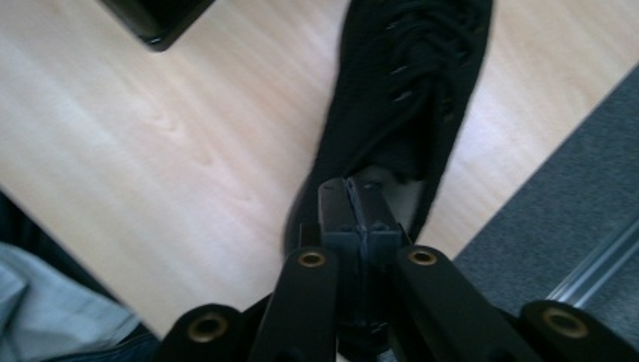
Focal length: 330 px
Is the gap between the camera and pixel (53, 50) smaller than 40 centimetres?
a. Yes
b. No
a. Yes
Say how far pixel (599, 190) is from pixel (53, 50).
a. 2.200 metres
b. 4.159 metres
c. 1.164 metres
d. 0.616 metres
c. 1.164 metres
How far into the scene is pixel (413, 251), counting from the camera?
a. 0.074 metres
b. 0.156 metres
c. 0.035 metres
a. 0.074 metres
